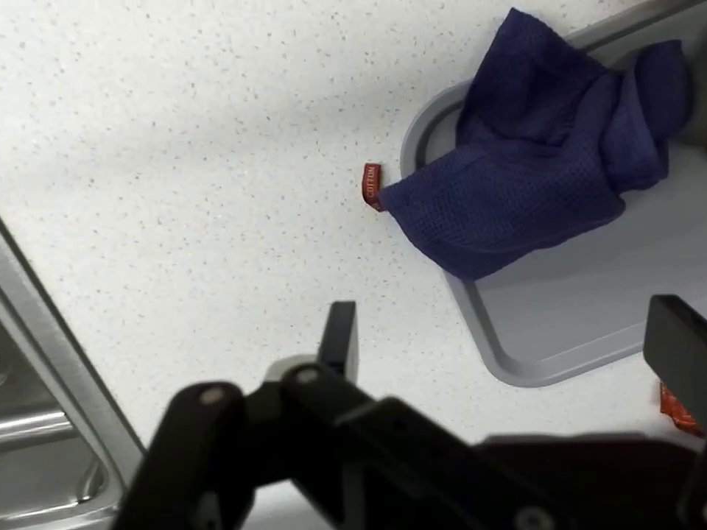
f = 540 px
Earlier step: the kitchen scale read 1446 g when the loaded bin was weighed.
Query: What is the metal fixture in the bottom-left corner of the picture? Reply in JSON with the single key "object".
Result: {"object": "sink"}
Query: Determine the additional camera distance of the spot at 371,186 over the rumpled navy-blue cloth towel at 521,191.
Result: Around 6.5 cm.
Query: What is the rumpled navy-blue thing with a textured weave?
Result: A cloth towel
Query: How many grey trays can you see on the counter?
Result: One
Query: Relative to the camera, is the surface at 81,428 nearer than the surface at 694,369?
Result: No.
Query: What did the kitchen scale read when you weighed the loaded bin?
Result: 1446 g
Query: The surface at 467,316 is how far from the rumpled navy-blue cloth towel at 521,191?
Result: Around 15.1 cm.
